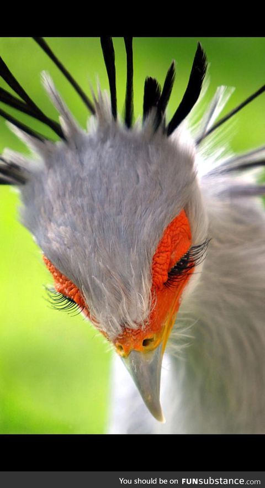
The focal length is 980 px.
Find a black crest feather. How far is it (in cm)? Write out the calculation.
Pixel: (190, 90)
Opposite edges: (169, 134), (203, 51)
Size in the image = √((203 − 169)² + (134 − 51)²) = 90 px
Actual size ≈ 3.5 cm
Depth = focal length × actual size ÷ size in the image = 980 × 3.5 ÷ 90 = 38.1 cm
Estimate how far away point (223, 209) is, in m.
0.406
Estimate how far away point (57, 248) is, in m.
0.369
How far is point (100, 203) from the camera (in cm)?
36.1
